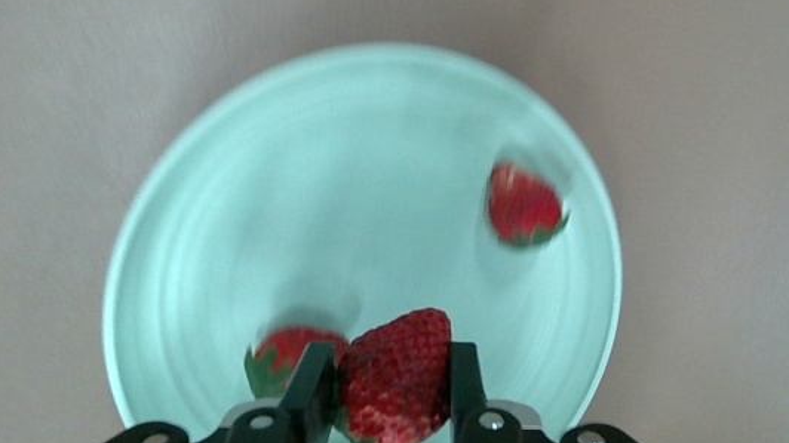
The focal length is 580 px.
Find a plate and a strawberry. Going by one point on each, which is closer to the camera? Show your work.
Plate: at (321, 197), depth ≈ 22.6 cm
Strawberry: at (393, 368), depth ≈ 14.1 cm
Depths: 14.1 < 22.6
Answer: strawberry
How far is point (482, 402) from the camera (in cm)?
12.9
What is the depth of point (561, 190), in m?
0.241
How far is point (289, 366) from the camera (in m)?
0.201
